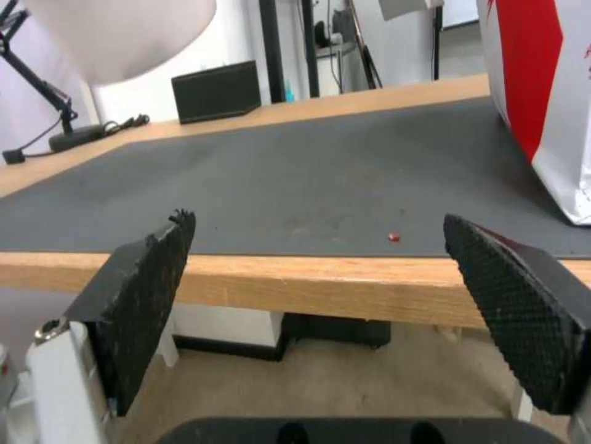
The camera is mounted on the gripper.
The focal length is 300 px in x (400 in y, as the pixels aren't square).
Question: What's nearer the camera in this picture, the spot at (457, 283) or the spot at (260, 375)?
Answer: the spot at (457, 283)

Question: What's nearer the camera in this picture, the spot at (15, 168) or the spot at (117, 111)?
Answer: the spot at (15, 168)

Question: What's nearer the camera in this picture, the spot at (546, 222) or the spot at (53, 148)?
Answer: the spot at (546, 222)

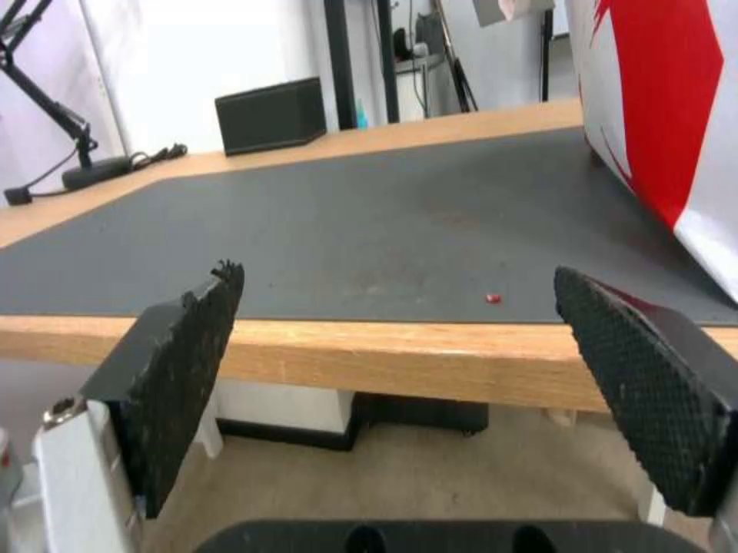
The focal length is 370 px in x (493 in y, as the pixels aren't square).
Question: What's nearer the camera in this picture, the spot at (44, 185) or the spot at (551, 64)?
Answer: the spot at (44, 185)

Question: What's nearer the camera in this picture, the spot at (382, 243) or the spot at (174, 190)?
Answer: the spot at (382, 243)

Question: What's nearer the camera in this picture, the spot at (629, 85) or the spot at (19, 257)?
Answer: the spot at (629, 85)

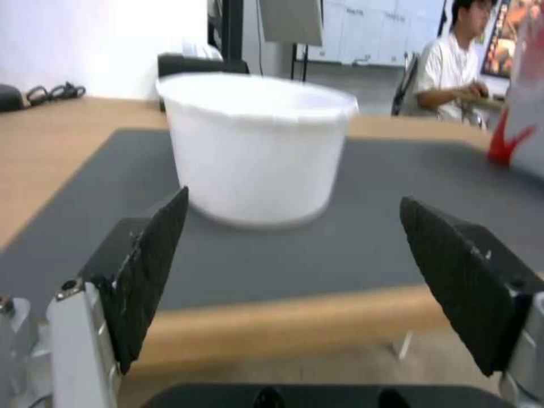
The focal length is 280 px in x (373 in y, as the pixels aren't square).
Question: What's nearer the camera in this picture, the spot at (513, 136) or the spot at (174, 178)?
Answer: the spot at (174, 178)

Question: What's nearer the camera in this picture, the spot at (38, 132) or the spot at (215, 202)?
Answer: the spot at (215, 202)

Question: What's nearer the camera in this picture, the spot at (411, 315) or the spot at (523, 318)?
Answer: the spot at (523, 318)

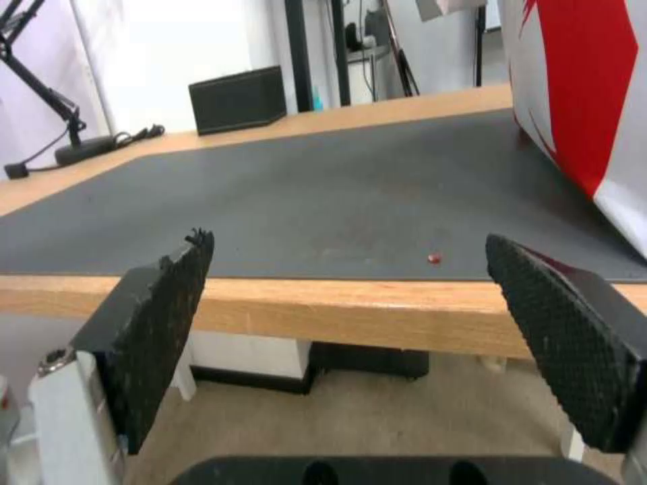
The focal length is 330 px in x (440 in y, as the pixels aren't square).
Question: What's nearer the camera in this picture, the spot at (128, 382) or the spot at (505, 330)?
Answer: the spot at (128, 382)

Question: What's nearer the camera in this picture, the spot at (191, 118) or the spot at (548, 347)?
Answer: the spot at (548, 347)

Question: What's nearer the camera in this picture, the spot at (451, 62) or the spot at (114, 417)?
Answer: the spot at (114, 417)

